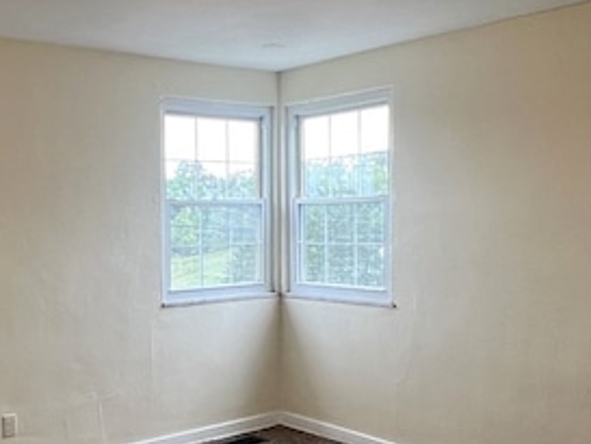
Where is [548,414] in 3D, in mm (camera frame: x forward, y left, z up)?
(4012, -1210, -937)

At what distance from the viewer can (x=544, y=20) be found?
3984mm

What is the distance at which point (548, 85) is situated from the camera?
13.1 feet

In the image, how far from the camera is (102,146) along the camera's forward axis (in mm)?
4466

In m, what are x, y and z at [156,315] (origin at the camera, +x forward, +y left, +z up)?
(4.72, 0.83, -0.56)

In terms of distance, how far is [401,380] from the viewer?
183 inches

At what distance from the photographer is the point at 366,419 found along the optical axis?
4836 mm

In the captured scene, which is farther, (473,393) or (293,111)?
(293,111)

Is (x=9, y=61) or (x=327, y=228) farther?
(x=327, y=228)

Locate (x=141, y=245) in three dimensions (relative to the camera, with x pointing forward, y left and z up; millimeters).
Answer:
(4655, 903, -142)

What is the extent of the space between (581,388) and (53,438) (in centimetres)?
270

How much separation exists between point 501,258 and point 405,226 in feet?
2.02

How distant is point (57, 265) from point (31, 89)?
0.94 m

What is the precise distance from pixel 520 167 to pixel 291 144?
165 centimetres

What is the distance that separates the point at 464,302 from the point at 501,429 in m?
0.68

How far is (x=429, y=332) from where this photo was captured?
4514mm

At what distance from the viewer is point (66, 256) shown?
14.2ft

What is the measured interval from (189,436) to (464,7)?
2862mm

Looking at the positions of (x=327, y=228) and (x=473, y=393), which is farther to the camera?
(x=327, y=228)

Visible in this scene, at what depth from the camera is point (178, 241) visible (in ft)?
16.1

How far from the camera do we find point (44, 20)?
3.72 m
